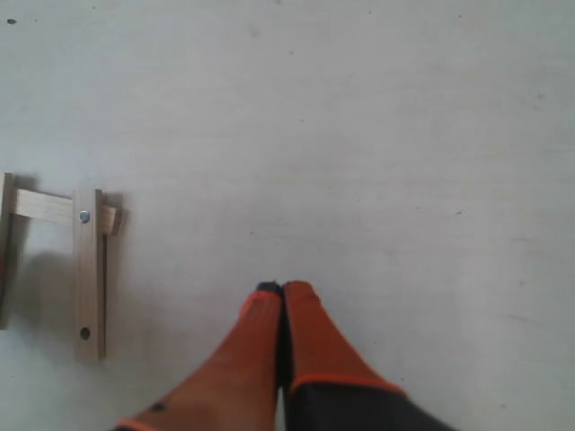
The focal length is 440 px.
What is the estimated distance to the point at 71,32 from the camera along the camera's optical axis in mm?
328

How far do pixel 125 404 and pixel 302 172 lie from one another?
0.606 feet

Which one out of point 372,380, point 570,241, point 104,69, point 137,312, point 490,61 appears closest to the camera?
point 372,380

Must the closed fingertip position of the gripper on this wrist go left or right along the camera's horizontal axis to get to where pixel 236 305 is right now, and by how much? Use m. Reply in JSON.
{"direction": "left", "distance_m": 0.030}

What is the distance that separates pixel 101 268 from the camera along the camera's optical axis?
29.7 centimetres

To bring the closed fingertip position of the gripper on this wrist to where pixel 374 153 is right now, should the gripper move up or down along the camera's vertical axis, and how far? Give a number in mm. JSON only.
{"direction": "up", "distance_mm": 58}

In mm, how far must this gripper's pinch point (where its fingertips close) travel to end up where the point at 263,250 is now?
154

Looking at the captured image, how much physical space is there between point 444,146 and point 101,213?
0.729 ft

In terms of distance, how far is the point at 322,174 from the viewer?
0.888 feet

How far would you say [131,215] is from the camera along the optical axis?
0.30 meters

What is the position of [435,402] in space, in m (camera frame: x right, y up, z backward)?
(0.081, -0.111, -0.242)

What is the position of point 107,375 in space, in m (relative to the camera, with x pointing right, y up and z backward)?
(-0.115, -0.115, -0.288)

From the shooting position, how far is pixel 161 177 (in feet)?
0.97

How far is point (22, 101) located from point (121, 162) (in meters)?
0.10

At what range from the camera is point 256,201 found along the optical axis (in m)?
0.28

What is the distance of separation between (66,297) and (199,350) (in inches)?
4.04

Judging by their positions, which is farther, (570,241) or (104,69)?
(104,69)

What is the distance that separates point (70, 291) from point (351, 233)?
7.62 inches

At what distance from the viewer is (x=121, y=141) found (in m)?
0.31

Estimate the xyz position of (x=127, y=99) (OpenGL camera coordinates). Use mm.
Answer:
(-111, 68, -310)

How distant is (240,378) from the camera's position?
72 millimetres

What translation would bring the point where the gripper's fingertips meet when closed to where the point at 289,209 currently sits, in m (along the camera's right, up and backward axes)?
(0.003, 0.024, -0.153)

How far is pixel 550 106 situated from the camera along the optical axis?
246 millimetres

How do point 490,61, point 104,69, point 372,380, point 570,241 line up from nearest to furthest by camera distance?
point 372,380
point 570,241
point 490,61
point 104,69

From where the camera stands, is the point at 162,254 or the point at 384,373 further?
the point at 162,254

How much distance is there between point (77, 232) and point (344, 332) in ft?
0.62

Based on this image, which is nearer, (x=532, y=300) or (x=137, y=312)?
(x=532, y=300)
